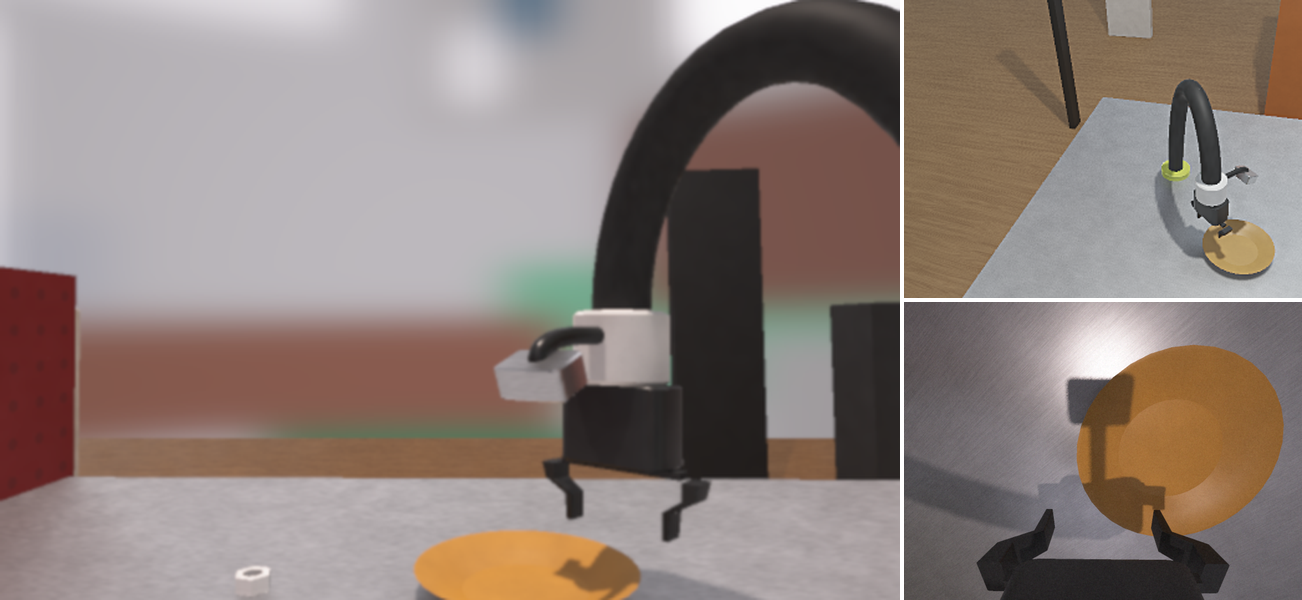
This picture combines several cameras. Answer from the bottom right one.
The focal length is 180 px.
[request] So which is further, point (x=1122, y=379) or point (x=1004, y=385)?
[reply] point (x=1004, y=385)
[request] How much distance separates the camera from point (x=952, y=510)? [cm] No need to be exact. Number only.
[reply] 20
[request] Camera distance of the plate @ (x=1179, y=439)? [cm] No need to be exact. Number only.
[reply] 17
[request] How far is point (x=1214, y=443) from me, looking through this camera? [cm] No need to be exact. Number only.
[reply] 17
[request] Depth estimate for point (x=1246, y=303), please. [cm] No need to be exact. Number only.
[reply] 13
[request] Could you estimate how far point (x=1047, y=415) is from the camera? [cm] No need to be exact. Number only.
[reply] 17
